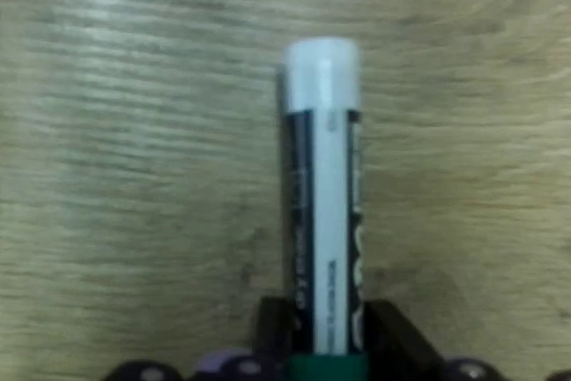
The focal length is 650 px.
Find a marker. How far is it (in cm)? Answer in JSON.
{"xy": [321, 59], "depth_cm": 15.3}
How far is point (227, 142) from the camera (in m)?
0.17
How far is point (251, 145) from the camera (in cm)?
17.2
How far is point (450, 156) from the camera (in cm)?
17.4
